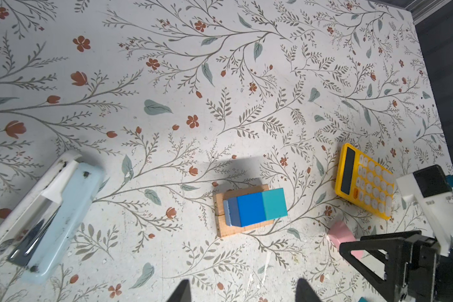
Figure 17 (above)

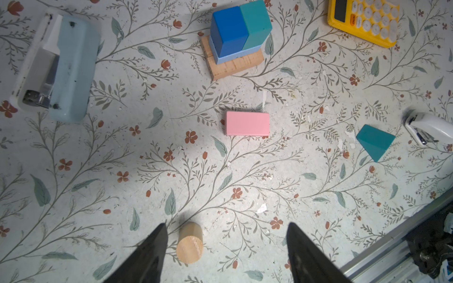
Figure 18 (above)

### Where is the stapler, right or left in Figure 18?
Left.

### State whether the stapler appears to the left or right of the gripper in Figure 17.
Left.

